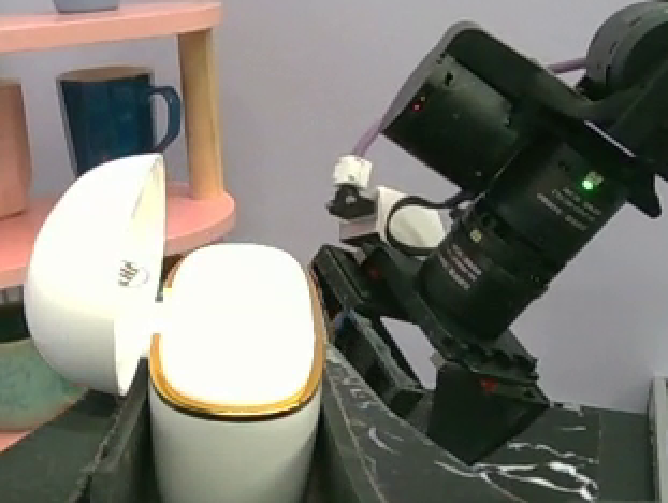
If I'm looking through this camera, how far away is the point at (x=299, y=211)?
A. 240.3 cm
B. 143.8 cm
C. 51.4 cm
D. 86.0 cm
D.
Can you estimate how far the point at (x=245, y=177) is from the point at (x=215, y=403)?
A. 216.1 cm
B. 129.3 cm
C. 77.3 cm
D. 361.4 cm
C.
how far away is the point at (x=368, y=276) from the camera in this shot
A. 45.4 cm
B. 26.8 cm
A.
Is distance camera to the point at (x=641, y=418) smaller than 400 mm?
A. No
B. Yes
A.
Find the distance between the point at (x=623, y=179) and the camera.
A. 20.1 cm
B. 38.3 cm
B.
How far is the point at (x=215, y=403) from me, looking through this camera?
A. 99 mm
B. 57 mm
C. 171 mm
A.
